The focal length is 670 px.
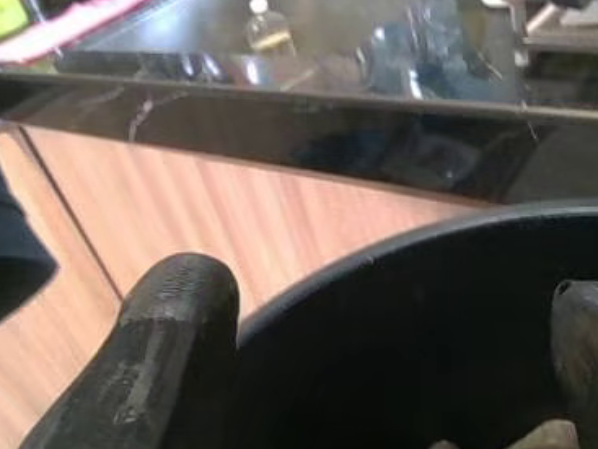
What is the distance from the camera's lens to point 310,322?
0.953ft

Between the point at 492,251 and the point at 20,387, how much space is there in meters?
1.112

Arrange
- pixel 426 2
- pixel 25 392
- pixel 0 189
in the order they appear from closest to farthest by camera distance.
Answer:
pixel 0 189
pixel 426 2
pixel 25 392

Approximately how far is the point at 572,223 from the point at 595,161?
247mm

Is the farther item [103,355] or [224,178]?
[224,178]

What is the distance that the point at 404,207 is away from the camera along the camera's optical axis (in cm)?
68.2

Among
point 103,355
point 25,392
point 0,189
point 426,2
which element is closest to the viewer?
point 103,355

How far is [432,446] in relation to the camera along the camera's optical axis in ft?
1.094

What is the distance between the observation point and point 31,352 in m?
1.193

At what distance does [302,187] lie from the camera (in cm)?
78.0

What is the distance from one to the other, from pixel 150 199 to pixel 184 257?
37.27 inches

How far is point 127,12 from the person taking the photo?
3.741ft

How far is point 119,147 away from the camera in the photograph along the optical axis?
98.3cm

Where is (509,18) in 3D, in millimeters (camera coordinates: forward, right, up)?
(649, 212, 208)

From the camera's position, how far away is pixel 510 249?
286mm

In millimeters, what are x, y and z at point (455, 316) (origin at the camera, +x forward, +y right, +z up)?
(306, 74, -43)

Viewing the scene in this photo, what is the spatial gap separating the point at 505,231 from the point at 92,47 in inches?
35.52

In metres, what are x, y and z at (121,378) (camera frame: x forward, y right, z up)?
(0.067, -0.018, -0.015)

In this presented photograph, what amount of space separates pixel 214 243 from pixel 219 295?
2.922 feet

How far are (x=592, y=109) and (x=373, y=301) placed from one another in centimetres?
27.7

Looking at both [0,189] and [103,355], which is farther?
[0,189]

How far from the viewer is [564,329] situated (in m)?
0.094
